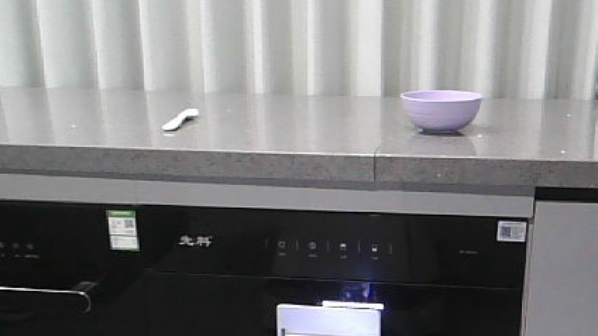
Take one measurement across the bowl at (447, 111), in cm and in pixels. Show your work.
Physical size: about 11.4 cm
Endpoints: (405, 111), (477, 111)
Size in pixels = 477 - 405 = 72 px
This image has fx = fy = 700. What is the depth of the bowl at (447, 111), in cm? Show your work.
Depth = focal length * physical size / size in pixels = 700 * 11.4 / 72 = 110.8 cm
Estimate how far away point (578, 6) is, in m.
1.505
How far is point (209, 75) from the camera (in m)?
1.633
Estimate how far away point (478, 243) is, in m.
1.014
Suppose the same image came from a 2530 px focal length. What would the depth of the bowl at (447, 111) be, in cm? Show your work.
Depth = focal length * physical size / size in pixels = 2530 * 11.4 / 72 = 400.6 cm
